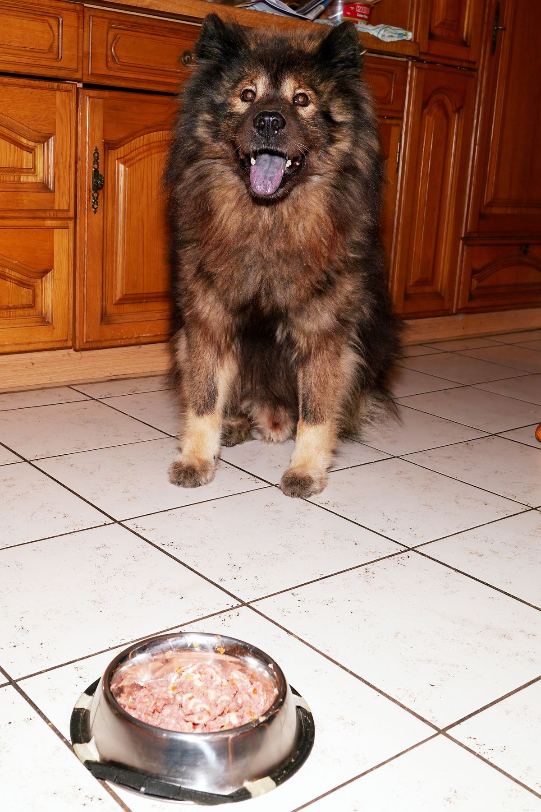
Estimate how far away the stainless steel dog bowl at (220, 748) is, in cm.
108.1
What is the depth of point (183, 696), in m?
1.184
